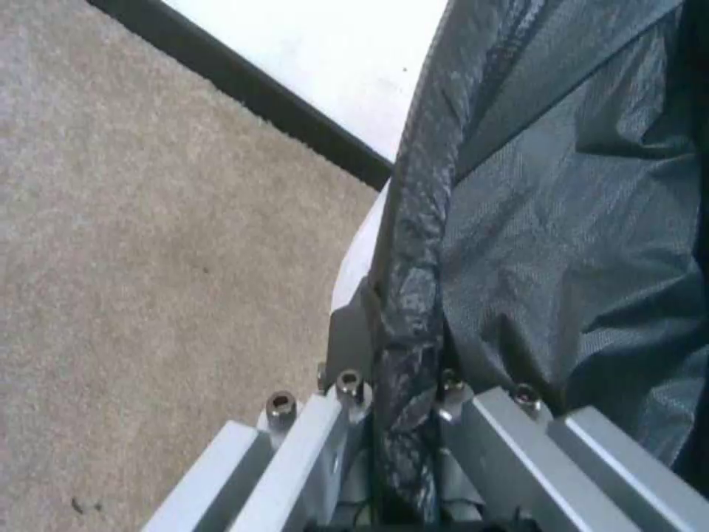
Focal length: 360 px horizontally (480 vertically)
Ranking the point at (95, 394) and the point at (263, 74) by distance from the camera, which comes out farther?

The point at (263, 74).

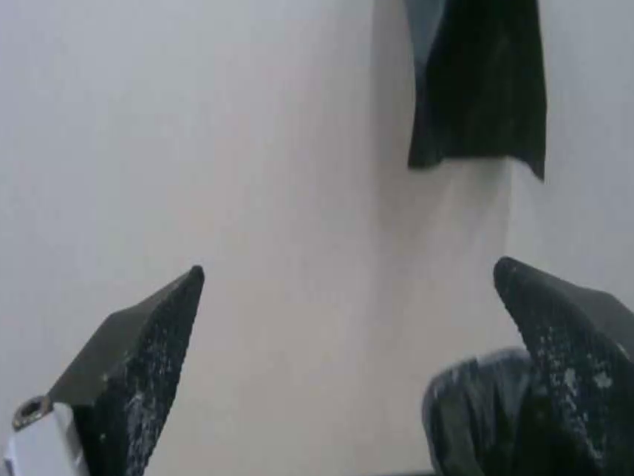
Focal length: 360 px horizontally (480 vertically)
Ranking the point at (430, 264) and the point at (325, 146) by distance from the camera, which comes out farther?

The point at (430, 264).

